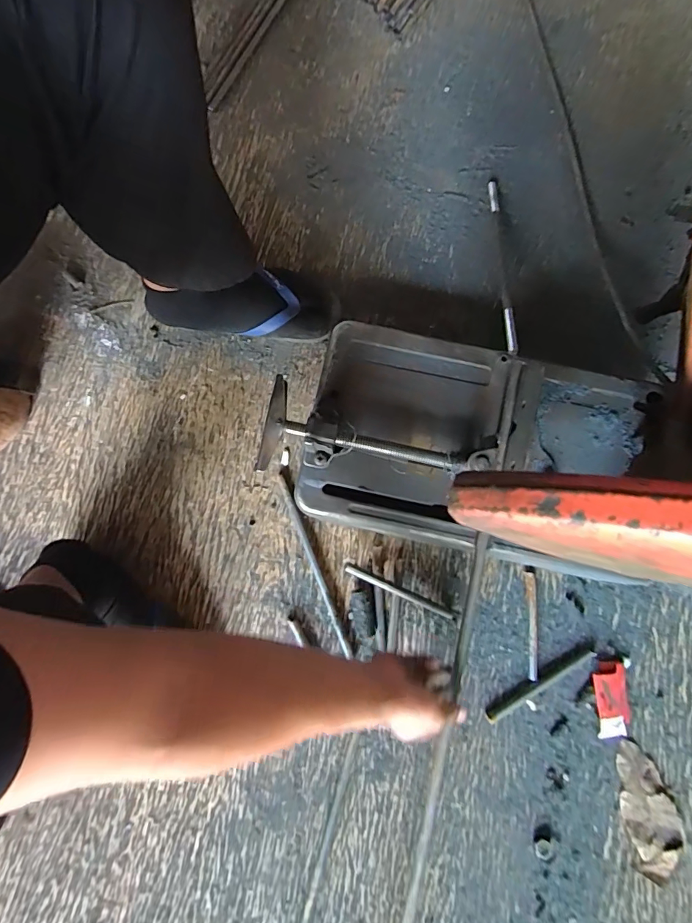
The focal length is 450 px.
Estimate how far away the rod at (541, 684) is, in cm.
57.0
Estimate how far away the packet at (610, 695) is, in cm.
56.5
